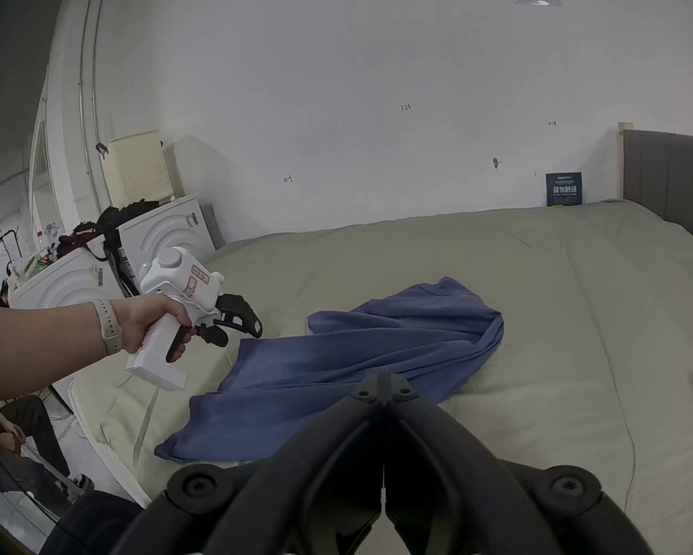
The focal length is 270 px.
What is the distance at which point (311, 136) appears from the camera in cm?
114.4

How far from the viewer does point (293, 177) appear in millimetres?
1274

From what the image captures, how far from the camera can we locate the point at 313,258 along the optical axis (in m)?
0.888

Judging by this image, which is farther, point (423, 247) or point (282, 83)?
point (282, 83)

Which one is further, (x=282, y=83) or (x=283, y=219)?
(x=283, y=219)

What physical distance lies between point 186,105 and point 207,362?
165.7cm

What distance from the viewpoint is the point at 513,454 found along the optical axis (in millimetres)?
206

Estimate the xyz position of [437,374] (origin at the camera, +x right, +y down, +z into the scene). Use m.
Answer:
(0.118, 0.130, 0.327)

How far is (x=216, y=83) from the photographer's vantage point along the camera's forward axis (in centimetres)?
116.3

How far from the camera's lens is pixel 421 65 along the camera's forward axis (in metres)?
0.832

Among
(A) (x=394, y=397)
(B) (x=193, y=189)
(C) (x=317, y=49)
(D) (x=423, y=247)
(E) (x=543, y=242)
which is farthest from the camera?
(B) (x=193, y=189)

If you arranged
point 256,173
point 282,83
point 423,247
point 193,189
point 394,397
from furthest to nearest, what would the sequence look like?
point 193,189, point 256,173, point 282,83, point 423,247, point 394,397

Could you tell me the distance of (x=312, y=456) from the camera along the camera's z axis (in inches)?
2.42

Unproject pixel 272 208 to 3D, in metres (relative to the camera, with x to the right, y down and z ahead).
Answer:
(-0.407, -0.366, 1.405)

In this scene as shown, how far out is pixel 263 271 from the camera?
89.5 cm

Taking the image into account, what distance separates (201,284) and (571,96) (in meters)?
1.364

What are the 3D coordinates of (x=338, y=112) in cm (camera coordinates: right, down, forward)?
(-5.5, -72.9, 104.9)

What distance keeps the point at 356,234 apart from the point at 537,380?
0.820 metres

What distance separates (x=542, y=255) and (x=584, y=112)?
81.3 centimetres

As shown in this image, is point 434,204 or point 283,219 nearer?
point 434,204

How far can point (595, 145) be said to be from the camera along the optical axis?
2.255 ft

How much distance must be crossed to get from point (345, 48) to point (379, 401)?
1313mm

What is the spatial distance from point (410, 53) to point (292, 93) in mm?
573
